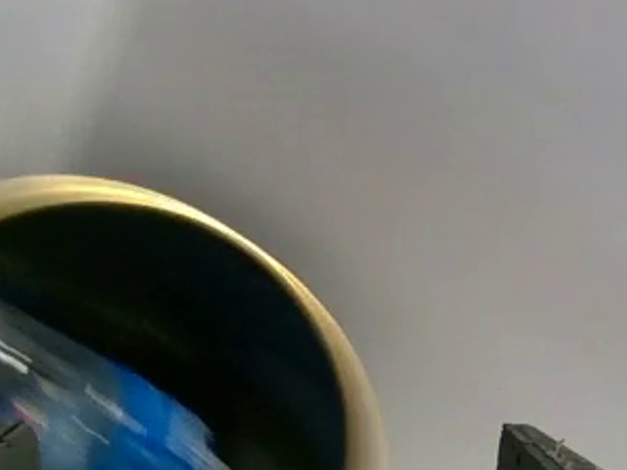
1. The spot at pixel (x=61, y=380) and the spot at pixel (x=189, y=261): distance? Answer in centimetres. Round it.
9 centimeters
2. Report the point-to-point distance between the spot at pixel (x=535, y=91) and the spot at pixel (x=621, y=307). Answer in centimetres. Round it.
12 centimeters
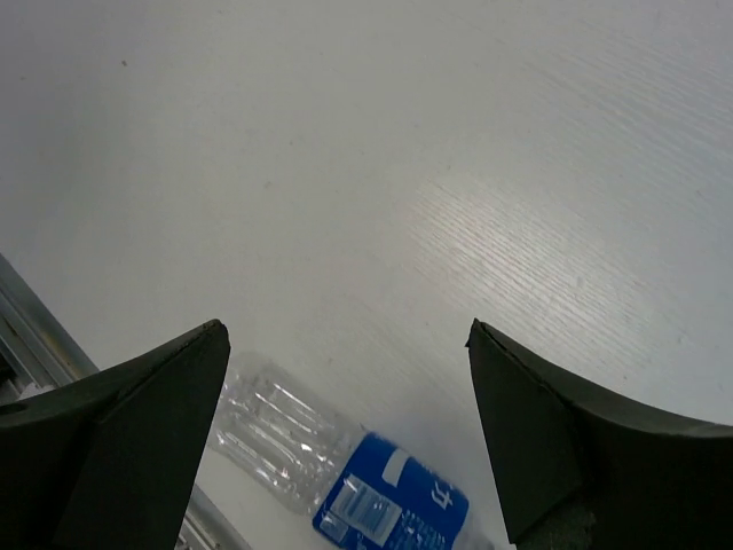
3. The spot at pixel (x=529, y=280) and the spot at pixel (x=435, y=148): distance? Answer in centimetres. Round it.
11 centimeters
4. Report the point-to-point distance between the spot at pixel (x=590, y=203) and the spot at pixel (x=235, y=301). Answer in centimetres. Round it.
26 centimeters
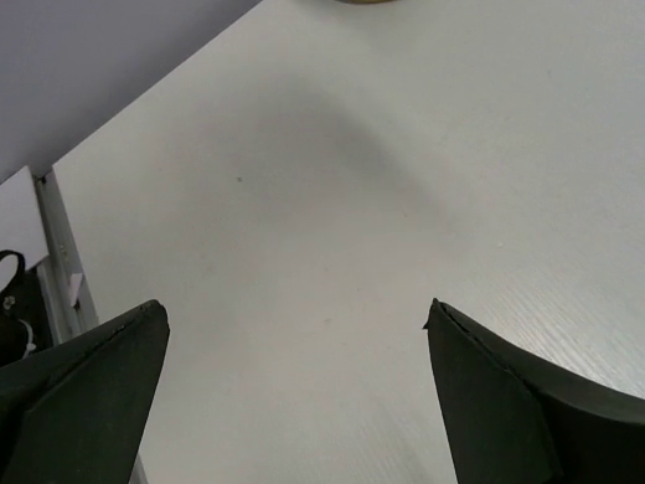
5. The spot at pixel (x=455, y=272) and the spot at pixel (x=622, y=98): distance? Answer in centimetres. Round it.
20 centimeters
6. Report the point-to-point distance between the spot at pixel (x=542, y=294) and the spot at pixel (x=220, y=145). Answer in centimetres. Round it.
38 centimeters
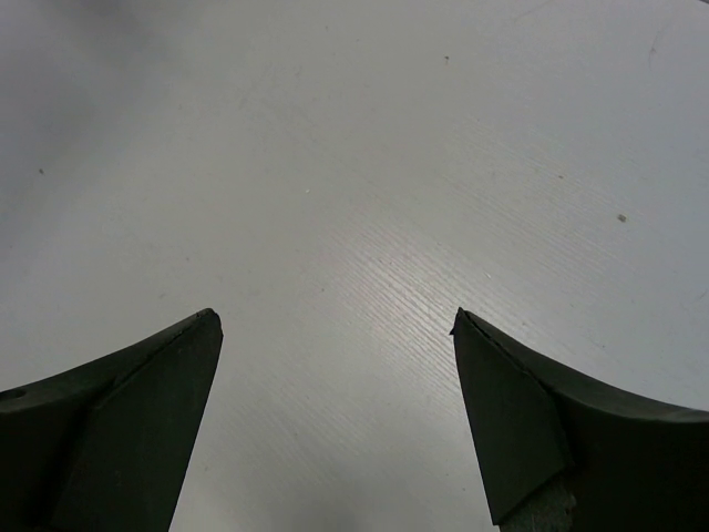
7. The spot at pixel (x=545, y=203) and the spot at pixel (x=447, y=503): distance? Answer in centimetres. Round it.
24 centimeters
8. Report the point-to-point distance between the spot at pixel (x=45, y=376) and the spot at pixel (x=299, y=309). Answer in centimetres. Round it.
22 centimeters
